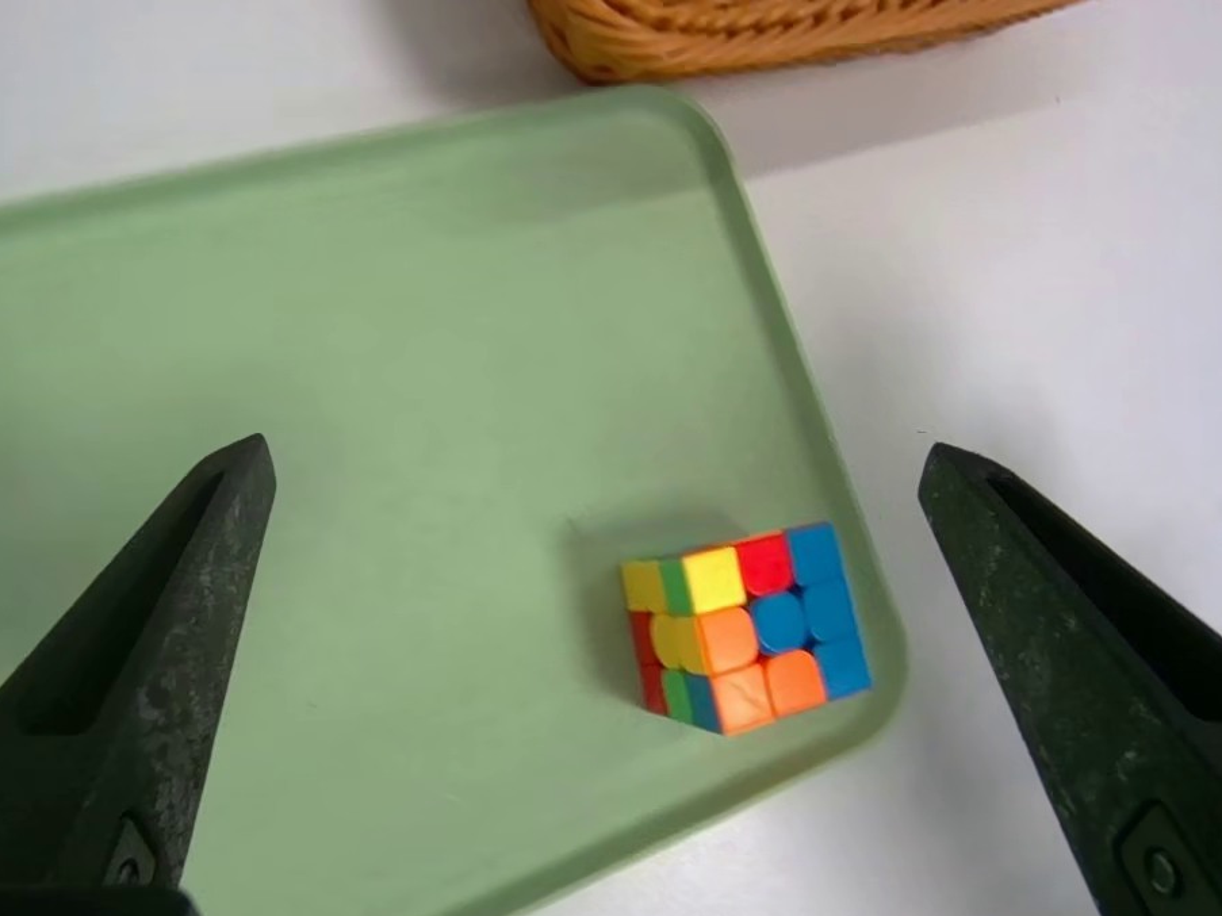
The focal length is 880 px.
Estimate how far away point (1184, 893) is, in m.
0.07
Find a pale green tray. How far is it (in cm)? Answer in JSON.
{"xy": [463, 299], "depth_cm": 31.9}
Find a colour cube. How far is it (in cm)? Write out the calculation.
Position in the image: (740, 606)
Endpoints: (637, 656), (853, 612)
Size in pixels = √((853 − 637)² + (656 − 612)²) = 220 px
True size ≈ 7.4 cm
Depth = focal length × true size ÷ size in pixels = 880 × 7.4 ÷ 220 = 29.6 cm
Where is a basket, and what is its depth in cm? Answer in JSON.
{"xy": [620, 38], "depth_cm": 25.7}
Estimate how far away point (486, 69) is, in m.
0.34
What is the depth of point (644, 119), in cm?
35.0
